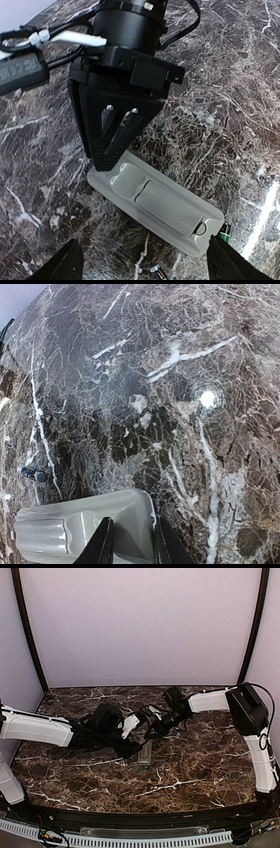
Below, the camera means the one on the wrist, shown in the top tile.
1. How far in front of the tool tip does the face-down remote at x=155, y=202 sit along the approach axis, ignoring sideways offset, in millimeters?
67
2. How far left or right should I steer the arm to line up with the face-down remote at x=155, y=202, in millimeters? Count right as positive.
9
